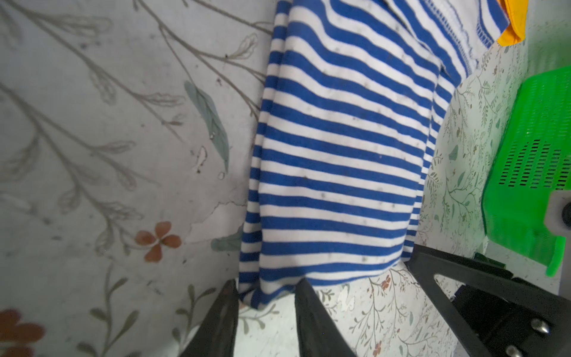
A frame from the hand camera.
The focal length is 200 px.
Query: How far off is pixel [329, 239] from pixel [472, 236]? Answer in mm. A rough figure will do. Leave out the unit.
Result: 465
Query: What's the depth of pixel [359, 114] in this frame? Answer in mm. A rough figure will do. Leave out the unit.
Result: 104
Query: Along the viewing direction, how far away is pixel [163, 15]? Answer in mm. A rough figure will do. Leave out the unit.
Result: 67
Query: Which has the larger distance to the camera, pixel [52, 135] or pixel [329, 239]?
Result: pixel [329, 239]
